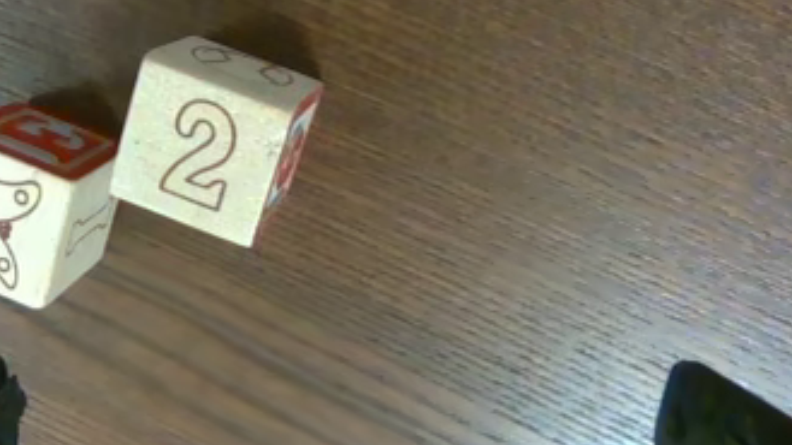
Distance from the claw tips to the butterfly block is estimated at 9 centimeters.
